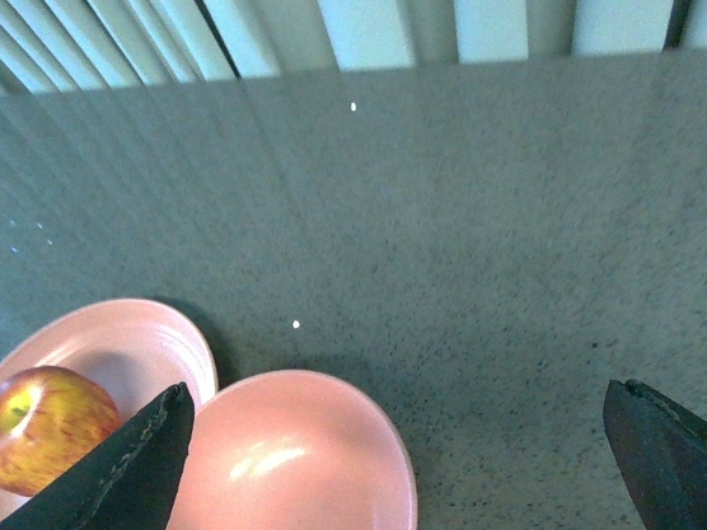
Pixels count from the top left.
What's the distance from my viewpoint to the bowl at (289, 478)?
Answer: 27.9cm or so.
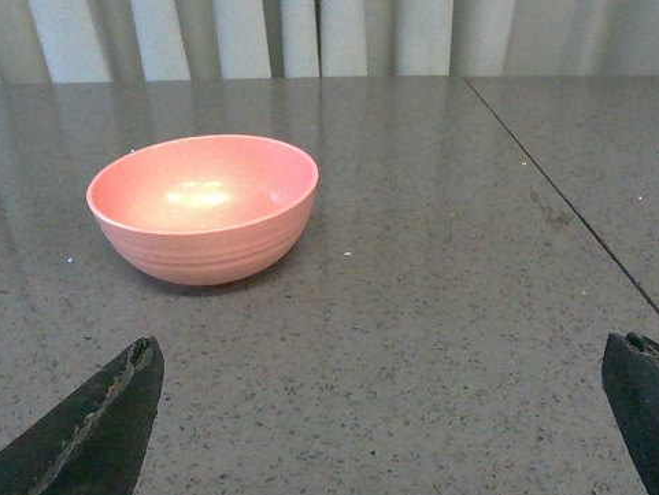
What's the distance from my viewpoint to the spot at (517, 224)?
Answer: 37.5cm or so.
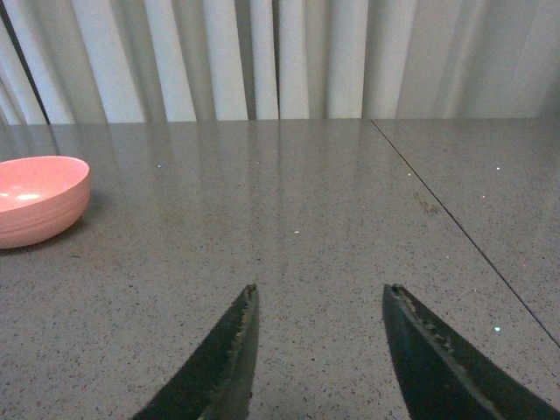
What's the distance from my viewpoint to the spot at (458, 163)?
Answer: 49.0cm or so.
